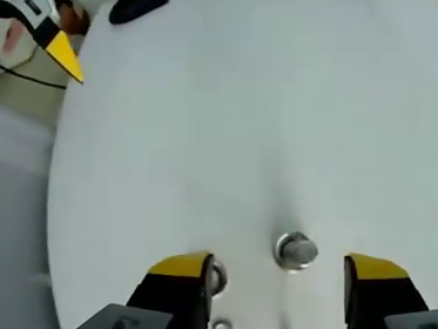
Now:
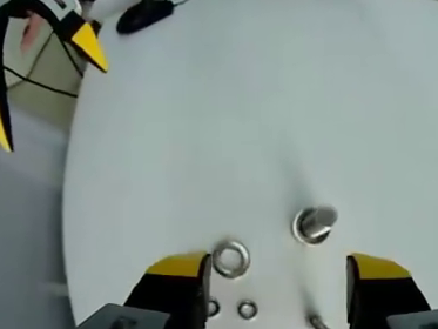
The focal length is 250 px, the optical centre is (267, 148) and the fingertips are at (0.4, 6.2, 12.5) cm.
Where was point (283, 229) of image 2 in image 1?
[265, 249]
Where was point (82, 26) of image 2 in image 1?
[57, 34]
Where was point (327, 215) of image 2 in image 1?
[307, 251]
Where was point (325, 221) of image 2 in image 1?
[306, 254]
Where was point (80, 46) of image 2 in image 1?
[55, 57]
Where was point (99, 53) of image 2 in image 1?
[74, 64]
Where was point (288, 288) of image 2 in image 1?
[266, 311]
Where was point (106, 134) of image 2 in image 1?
[92, 134]
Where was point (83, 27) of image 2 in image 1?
[58, 36]
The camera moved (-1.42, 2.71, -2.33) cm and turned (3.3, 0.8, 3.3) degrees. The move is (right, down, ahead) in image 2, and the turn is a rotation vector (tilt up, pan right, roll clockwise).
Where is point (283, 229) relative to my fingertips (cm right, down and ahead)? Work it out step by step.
Same point in image 1: (265, 249)
Lens distortion: too large to triangulate
Depth by eye ≈ 23.2 cm
Right of the camera ≈ 1.5 cm
Down from the camera ≈ 7.8 cm
From the fingertips = (right, down, depth) - fingertips = (1.5, 7.8, 23.2) - (0.4, 6.2, 12.5) = (1.1, 1.6, 10.7) cm
If I closed now, would that point be between the fingertips? no
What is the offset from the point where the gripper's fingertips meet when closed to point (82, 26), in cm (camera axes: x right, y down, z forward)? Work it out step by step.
Same point in image 1: (57, 34)
Lens distortion: too large to triangulate
Depth by eye ≈ 15.5 cm
Right of the camera ≈ -16.3 cm
Down from the camera ≈ -10.8 cm
From the fingertips = (right, down, depth) - fingertips = (-16.3, -10.8, 15.5) - (0.4, 6.2, 12.5) = (-16.7, -17.0, 3.0) cm
If I closed now, would that point be between the fingertips? no
